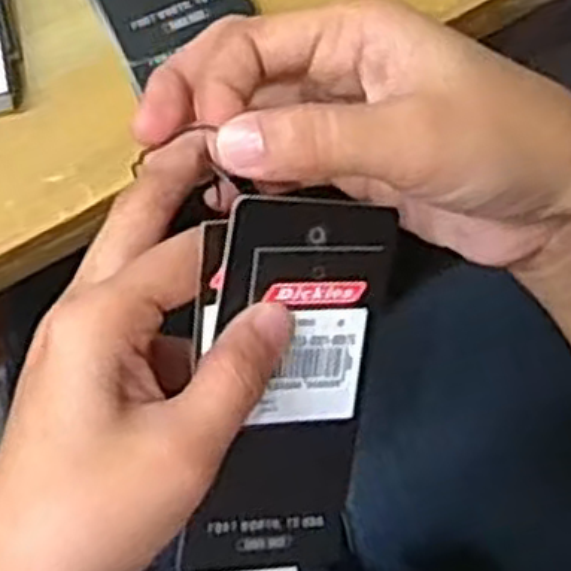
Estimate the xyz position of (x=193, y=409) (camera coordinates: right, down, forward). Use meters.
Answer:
(-0.022, 0.030, 0.249)

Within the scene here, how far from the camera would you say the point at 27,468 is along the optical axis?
0.24m

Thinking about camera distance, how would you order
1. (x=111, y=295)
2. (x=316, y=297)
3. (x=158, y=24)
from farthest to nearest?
(x=158, y=24), (x=316, y=297), (x=111, y=295)

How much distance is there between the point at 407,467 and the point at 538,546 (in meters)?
0.07

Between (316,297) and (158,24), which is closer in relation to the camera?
(316,297)

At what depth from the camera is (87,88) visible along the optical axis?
1.222 ft

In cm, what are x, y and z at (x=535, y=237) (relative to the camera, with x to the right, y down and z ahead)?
(6.7, -1.3, 28.3)

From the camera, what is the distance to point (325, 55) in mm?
275

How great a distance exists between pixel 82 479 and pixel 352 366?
8.9 centimetres

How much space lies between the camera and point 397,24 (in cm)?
26.7

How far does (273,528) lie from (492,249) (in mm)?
100

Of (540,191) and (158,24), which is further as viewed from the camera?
(158,24)

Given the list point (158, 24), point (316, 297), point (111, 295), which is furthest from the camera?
point (158, 24)

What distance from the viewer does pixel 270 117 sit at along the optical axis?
258 millimetres

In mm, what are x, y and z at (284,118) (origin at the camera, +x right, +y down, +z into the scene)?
(0, -41, 256)

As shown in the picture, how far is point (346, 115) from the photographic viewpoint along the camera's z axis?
0.25 meters

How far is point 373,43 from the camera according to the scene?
27.0 cm

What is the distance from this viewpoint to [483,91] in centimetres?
25.9

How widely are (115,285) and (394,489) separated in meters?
0.31

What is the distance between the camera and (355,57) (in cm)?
27.3

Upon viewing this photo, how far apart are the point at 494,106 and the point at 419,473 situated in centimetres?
30.5

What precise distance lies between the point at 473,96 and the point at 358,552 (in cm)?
33.9
